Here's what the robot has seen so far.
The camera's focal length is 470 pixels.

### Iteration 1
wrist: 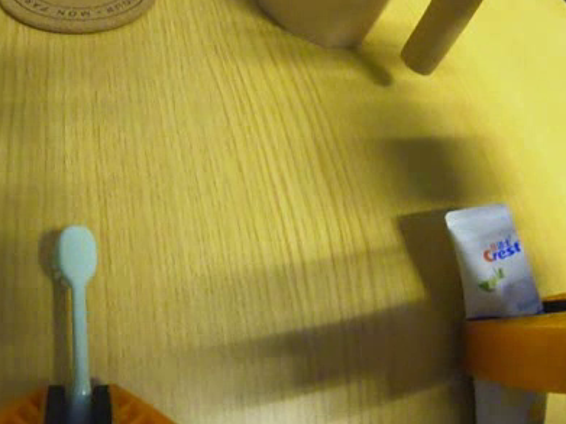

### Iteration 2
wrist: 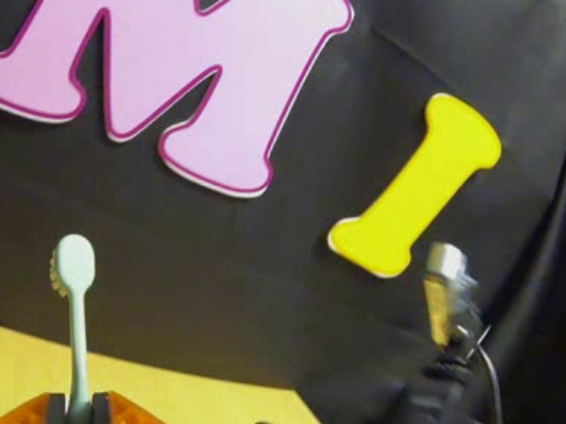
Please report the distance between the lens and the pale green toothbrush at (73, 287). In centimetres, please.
14.2
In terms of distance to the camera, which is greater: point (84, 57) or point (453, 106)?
point (453, 106)
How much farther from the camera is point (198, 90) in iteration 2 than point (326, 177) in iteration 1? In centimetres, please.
26.7
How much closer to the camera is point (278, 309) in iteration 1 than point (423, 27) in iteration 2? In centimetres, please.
39.1
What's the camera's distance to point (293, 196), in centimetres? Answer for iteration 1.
20.4
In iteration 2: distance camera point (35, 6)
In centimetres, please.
35.8
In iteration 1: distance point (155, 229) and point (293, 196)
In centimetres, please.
6.4
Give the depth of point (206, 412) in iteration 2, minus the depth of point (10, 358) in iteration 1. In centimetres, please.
48.8
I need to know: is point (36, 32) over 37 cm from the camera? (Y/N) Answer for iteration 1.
N.
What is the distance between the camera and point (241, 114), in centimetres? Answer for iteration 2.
51.6
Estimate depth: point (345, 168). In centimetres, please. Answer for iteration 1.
22.1
